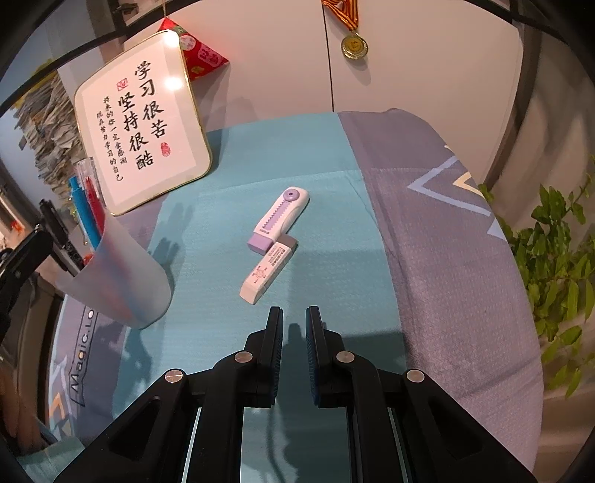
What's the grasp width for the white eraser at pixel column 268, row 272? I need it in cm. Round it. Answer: 2 centimeters.
